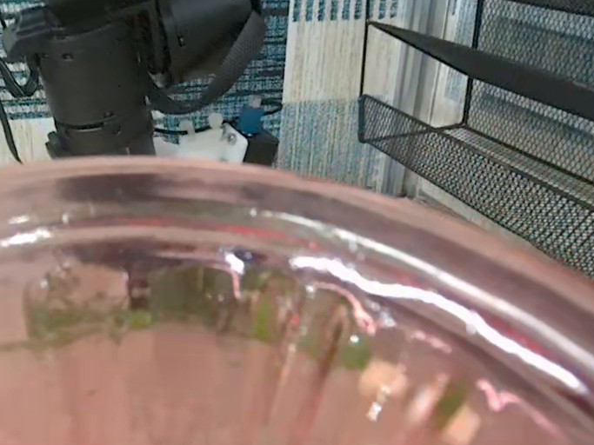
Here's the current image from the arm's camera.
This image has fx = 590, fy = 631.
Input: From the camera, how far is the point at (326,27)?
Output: 678 mm
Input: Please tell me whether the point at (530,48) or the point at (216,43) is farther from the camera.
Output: the point at (530,48)
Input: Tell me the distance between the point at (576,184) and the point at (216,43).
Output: 381 mm
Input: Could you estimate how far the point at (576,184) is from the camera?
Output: 580 mm
